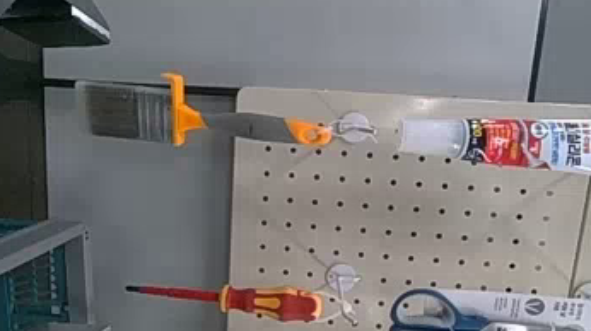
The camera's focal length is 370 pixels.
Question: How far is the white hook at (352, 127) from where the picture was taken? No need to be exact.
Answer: 40 centimetres

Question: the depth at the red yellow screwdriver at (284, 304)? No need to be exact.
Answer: 35 centimetres

